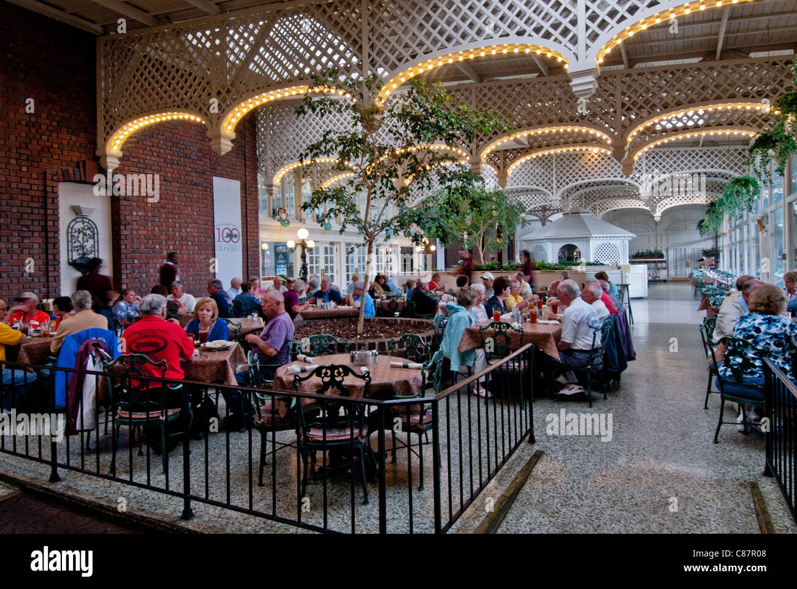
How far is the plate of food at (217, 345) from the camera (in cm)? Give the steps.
Endpoints: (202, 346), (237, 343)
Real size ≈ 33.6 cm
Size in the image = √((237 - 202)² + (346 - 343)²) = 35 px
Focal length ≈ 520 px
Depth = focal length × real size / size in the image = 520 × 33.6 / 35 = 499.2 cm
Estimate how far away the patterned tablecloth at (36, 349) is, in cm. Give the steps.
Endpoints: (16, 348), (51, 348)
Real size ≈ 35.0 cm
Size in the image = 51 - 16 = 35 px
Depth = focal length × real size / size in the image = 520 × 35.0 / 35 = 520.0 cm
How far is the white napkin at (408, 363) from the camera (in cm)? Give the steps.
Endpoints: (390, 363), (423, 365)
Real size ≈ 25.5 cm
Size in the image = √((423 - 390)² + (365 - 363)²) = 33 px
Depth = focal length × real size / size in the image = 520 × 25.5 / 33 = 401.8 cm
